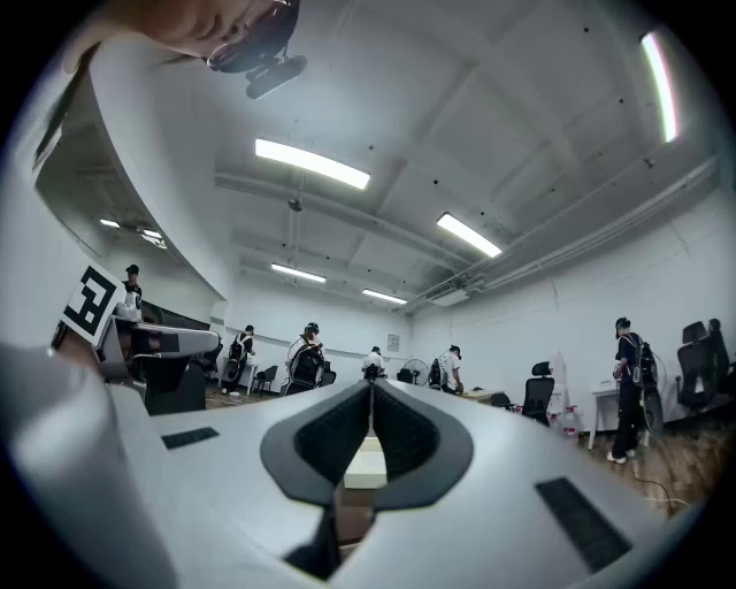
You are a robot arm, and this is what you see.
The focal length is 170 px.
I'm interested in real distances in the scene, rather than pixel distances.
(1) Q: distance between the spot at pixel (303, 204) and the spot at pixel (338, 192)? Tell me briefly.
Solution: About 0.62 m, straight-line.
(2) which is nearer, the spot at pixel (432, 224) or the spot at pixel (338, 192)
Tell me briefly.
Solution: The spot at pixel (338, 192) is closer to the camera.
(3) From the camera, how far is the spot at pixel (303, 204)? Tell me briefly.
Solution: Maybe 2.59 m.
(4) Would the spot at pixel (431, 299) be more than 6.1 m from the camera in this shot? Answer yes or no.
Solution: no
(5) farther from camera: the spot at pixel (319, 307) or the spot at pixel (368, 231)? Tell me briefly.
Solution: Probably the spot at pixel (319, 307).
